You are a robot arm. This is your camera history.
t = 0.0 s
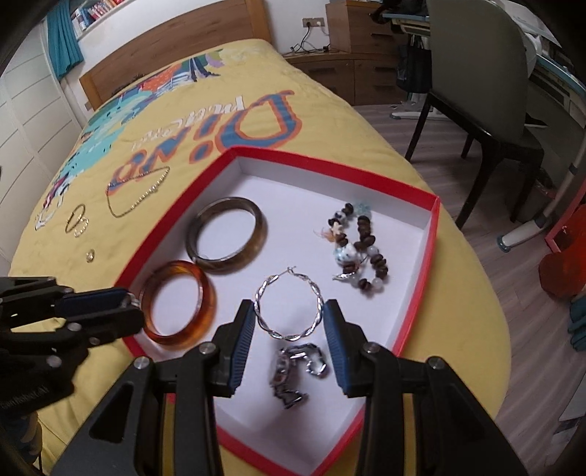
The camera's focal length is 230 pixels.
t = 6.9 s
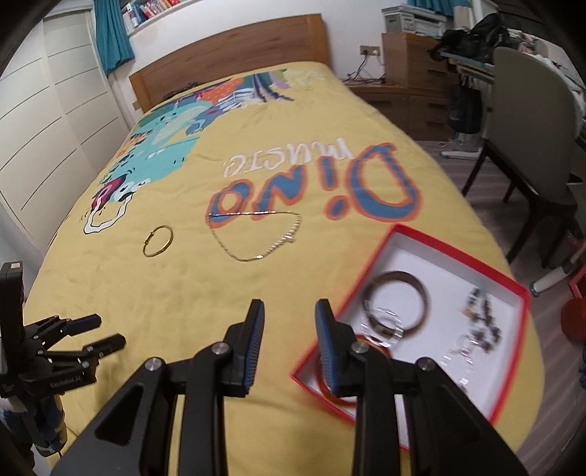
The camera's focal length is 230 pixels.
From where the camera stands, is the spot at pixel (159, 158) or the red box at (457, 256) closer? the red box at (457, 256)
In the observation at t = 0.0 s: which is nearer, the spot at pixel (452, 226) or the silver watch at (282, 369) the silver watch at (282, 369)
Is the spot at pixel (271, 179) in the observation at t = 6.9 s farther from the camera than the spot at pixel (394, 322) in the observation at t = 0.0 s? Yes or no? yes
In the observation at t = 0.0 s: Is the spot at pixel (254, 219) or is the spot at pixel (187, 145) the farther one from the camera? the spot at pixel (187, 145)
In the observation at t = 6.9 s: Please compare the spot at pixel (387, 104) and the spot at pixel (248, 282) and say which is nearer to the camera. the spot at pixel (248, 282)
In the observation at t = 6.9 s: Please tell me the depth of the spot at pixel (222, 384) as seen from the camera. ~6.3 centimetres
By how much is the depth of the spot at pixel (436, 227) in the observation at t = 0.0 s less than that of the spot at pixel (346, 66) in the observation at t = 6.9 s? 114.1 centimetres
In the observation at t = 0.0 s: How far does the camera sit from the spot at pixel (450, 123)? ~111.7 centimetres
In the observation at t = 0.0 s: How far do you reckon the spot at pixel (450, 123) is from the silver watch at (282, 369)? ~180.3 centimetres
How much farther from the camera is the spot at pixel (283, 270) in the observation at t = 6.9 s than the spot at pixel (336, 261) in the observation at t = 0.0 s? 11.1 centimetres
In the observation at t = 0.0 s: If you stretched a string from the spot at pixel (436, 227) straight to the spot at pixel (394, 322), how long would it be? ~6.8 centimetres
